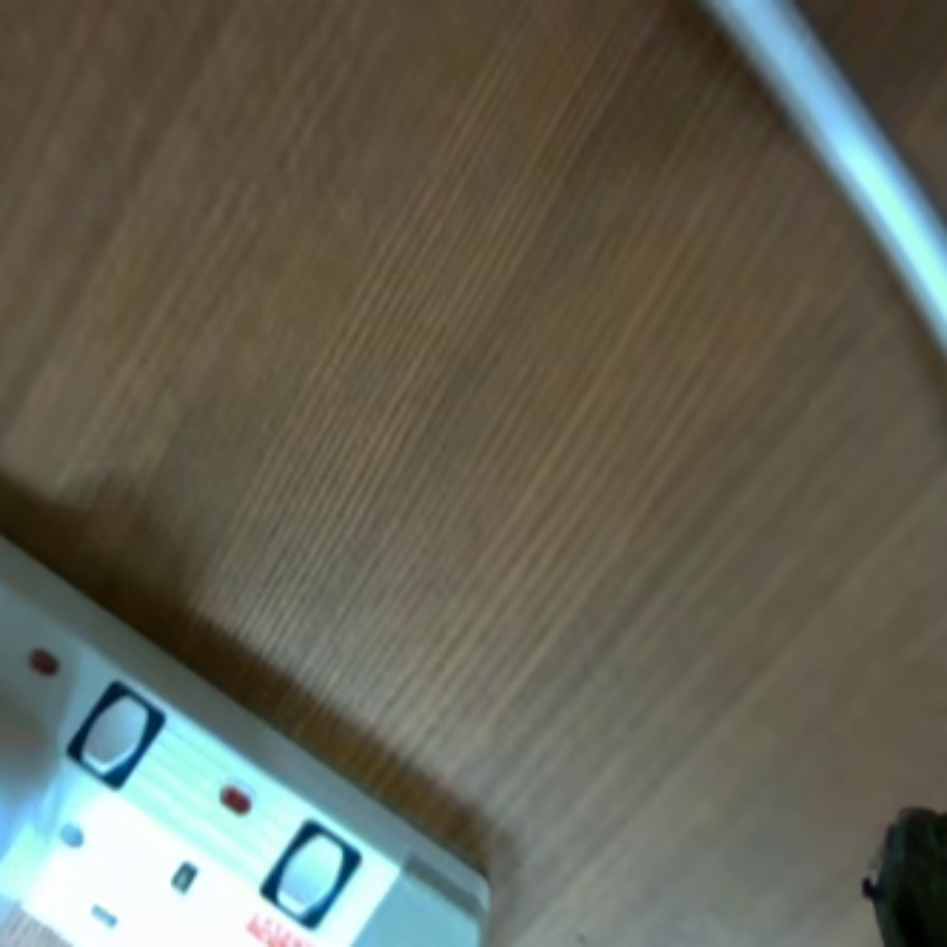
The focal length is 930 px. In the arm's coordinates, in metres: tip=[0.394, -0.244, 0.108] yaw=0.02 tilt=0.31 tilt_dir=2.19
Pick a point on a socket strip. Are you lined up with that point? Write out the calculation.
Socket strip: at (106, 754)
Where the gripper would land: (528, 583)
Gap right in the picture ≈ -0.092 m
Gap up in the picture ≈ -0.038 m
Picture right, in the arm's axes = (cos(yaw), sin(yaw)) = (cos(0.02), sin(0.02)) = (1.000, 0.020)
Picture up, in the arm's axes = (-sin(yaw), cos(yaw)) = (-0.020, 1.000)
Move = gap right × picture right + gap up × picture up = -0.092 × (1.000, 0.020) + (-0.038) × (-0.020, 1.000) = (-0.091, -0.040) m
Goal = tip + move = (0.394, -0.244) + (-0.091, -0.040) = (0.303, -0.284) m
Length of the move = √((-0.091)² + (-0.040)²) = 0.099 m
Lined up (within 0.02 m)? 0.099 ≥ 0.02, so no
